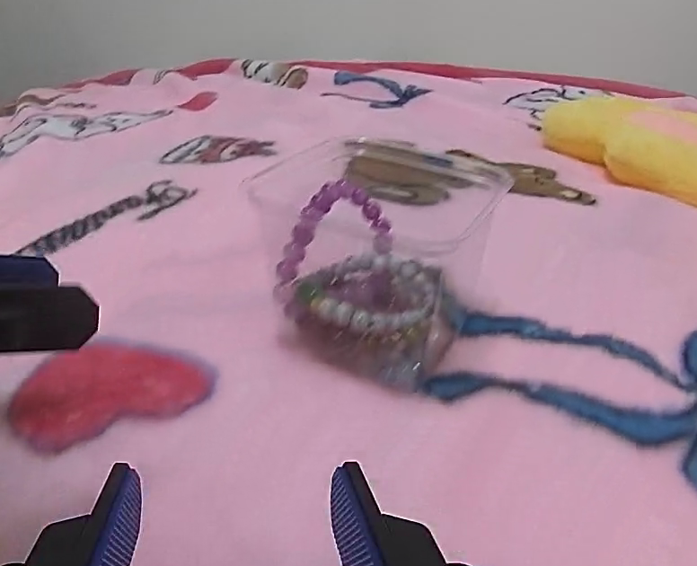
Operator: Need depth of point (144, 188) from the camera.
Robot: 0.425 meters
Operator: Find the depth of point (662, 537).
Robot: 0.152 meters
Operator: Estimate the camera's range to point (449, 519).
Robot: 0.164 meters
Operator: Who is nearer to the camera, point (494, 506) or point (648, 49)?
Robot: Point (494, 506)
Operator: whats closer to the camera point (420, 38) or point (664, 266)
Robot: Point (664, 266)
Operator: What's the length of the vector from point (449, 519) to point (664, 266)?
Robot: 0.255 meters
